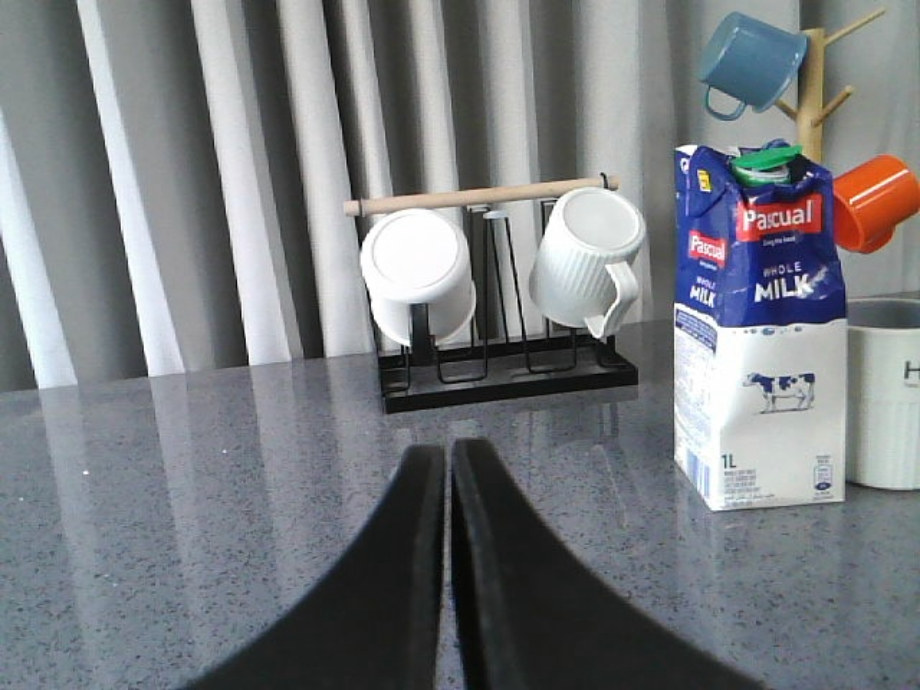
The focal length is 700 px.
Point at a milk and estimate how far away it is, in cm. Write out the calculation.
Position in the image: (758, 331)
Edges: (760, 184), (760, 506)
Apparent size = 506 − 184 = 322 px
Real size ≈ 17.9 cm
Depth = focal length × real size / apparent size = 700 × 17.9 / 322 = 38.9 cm
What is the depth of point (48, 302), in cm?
73.2
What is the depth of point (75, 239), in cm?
74.0
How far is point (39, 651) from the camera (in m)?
0.330
